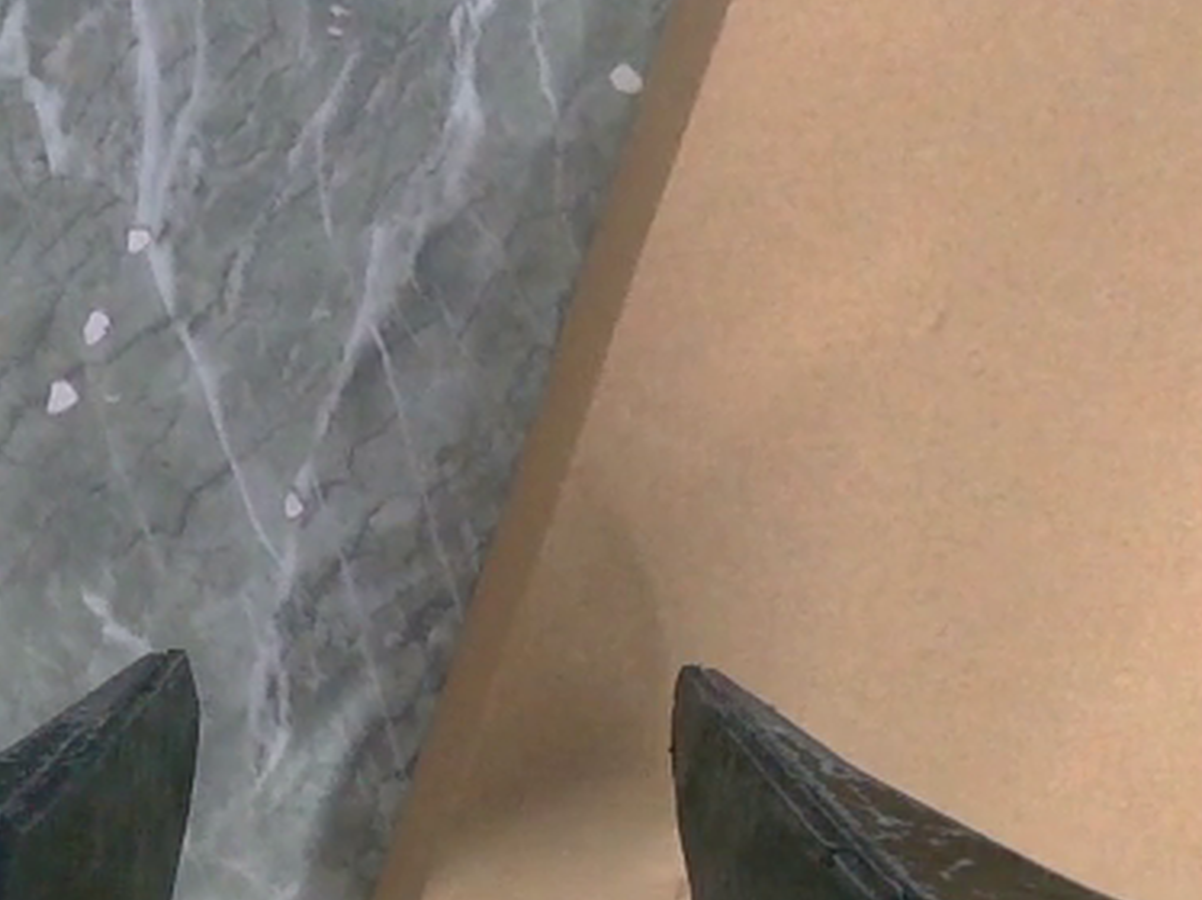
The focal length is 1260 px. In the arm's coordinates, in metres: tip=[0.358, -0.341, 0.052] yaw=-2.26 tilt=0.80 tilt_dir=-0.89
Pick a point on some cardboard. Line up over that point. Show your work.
Cardboard: pixel (1013, 393)
Going straight down, the gripper lands at: (403, 632)
Gap right in the image ≈ 0.077 m
Gap up in the image ≈ 0.035 m
Image right, in the arm's axes = (cos(yaw), sin(yaw)) = (cos(-2.26), sin(-2.26)) = (-0.636, -0.772)
Image up, in the arm's axes = (-sin(yaw), cos(yaw)) = (0.772, -0.636)
Move = gap right * image right + gap up * image up = 0.077 * (-0.636, -0.772) + 0.035 * (0.772, -0.636) = (-0.022, -0.082) m
Goal = tip + move = (0.358, -0.341) + (-0.022, -0.082) = (0.336, -0.423) m
Distance to move = sqrt((-0.022)^2 + (-0.082)^2) = 0.085 m
Already lined up (within 0.02 m)? 0.085 >= 0.02, so no
